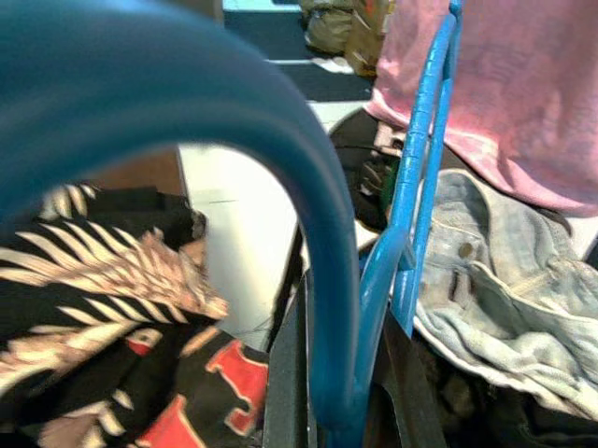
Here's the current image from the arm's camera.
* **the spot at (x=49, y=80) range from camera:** 37 millimetres
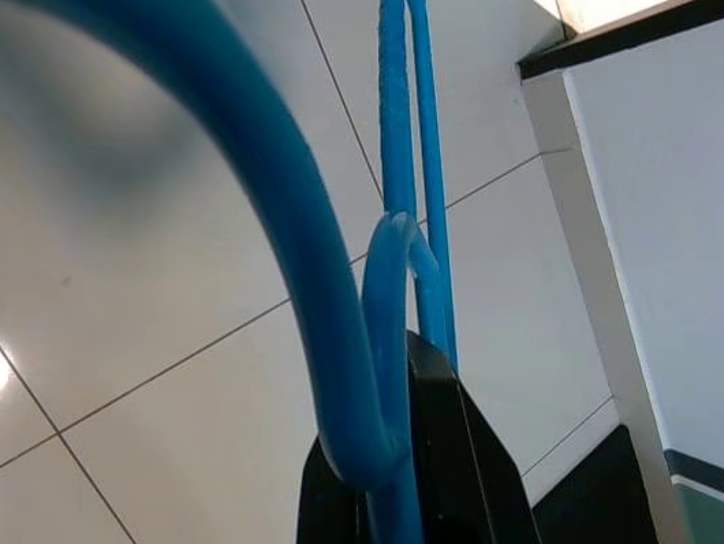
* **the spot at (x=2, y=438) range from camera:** 658 millimetres
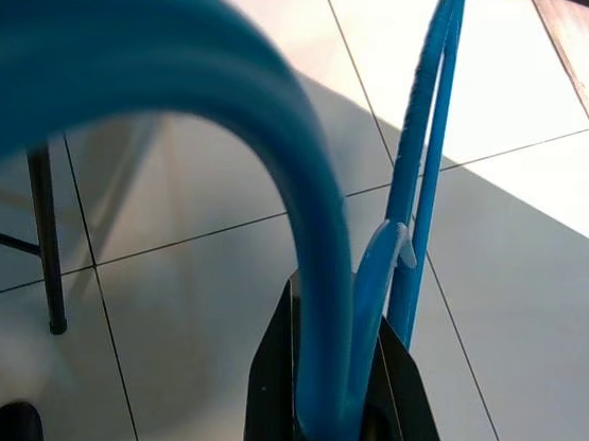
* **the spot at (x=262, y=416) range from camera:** 66 millimetres
